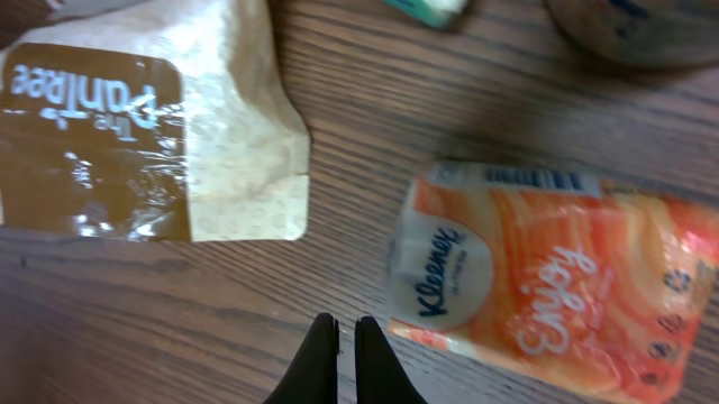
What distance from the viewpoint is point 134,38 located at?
11.2 cm

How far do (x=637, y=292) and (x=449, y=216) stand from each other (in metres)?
0.048

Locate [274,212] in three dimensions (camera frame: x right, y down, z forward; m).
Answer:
(-0.032, 0.005, 0.143)

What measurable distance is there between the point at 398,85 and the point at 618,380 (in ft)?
0.348

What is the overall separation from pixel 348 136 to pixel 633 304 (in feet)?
0.322

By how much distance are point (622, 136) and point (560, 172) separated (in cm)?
1.9

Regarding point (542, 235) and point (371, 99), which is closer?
point (542, 235)

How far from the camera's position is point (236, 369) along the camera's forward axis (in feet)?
0.571

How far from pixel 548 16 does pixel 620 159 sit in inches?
1.88

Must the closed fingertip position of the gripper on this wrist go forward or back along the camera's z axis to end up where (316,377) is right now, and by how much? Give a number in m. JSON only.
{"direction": "back", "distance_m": 0.031}

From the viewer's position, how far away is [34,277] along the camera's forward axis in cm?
22.3

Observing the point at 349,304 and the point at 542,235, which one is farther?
the point at 349,304

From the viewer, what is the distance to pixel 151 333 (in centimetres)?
19.2

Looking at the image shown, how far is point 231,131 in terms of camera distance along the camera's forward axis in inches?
4.73

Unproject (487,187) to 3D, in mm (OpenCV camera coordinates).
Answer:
(36, -3, 100)

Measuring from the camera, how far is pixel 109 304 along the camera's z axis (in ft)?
0.661

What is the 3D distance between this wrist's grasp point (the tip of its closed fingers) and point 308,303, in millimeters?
63

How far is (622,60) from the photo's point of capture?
10.2cm

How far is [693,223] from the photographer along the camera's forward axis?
82 mm

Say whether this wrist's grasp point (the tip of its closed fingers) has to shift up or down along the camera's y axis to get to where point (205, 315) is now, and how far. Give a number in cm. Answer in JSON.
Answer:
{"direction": "down", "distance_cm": 2.1}

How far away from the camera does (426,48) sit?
12.1 cm

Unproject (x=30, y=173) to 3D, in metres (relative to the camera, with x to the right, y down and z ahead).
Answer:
(-0.114, -0.009, 0.126)

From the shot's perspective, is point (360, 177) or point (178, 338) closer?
point (360, 177)

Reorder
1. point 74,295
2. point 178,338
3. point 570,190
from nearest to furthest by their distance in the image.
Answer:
point 570,190 → point 178,338 → point 74,295

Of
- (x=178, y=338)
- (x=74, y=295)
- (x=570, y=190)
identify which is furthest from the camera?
(x=74, y=295)

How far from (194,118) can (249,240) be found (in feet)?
0.203

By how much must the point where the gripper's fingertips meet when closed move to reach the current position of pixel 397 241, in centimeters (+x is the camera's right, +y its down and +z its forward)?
(1.3, -2.2, 1.7)
